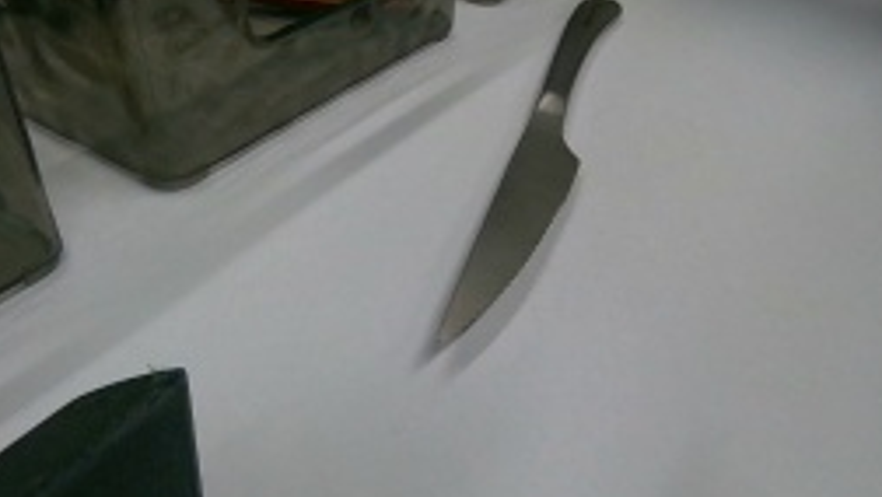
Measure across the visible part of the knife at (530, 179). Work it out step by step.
Physical span ~ 2.1 cm
Edges: (504, 168), (568, 195)
Apparent span = sqrt((568 - 504)**2 + (195 - 168)**2) = 69 px
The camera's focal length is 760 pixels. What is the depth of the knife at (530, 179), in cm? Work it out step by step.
Depth = focal length * physical span / apparent span = 760 * 2.1 / 69 = 23.1 cm
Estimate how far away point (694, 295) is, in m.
0.216
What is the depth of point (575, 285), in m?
0.212
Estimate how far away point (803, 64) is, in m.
0.334
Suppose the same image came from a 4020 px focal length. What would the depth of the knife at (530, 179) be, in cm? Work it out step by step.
Depth = focal length * physical span / apparent span = 4020 * 2.1 / 69 = 122.3 cm
